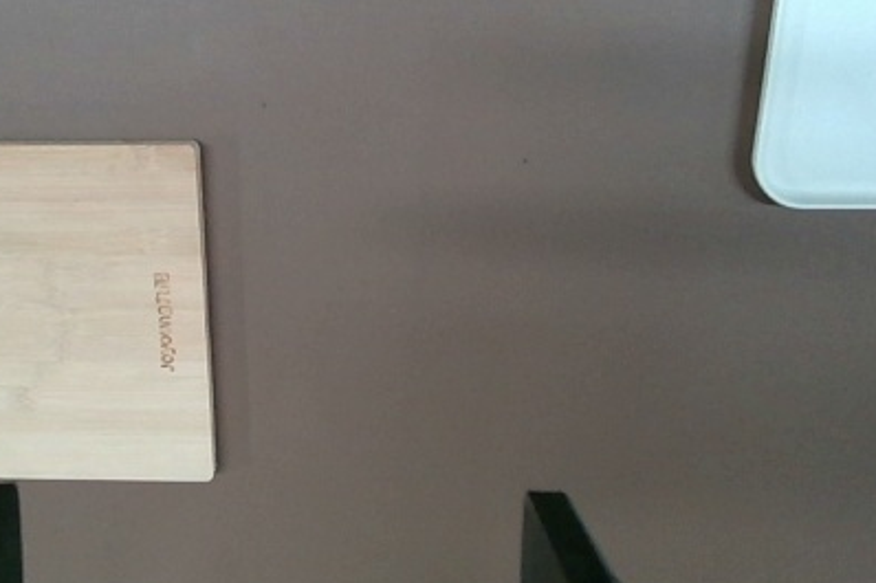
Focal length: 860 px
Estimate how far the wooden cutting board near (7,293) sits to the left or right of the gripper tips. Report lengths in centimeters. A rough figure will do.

left by 20 cm

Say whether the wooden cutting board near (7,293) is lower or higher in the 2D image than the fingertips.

higher

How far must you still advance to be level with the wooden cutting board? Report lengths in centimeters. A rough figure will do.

39 cm

